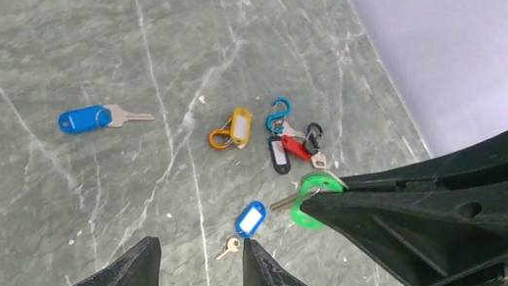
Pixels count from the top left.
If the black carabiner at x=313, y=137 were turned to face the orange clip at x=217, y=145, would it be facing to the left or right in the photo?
left
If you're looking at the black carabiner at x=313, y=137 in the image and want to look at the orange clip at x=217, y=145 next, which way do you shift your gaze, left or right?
left
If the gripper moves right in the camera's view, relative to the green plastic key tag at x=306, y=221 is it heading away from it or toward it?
toward it
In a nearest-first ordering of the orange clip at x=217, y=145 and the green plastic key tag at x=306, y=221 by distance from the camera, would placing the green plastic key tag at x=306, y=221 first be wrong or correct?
correct
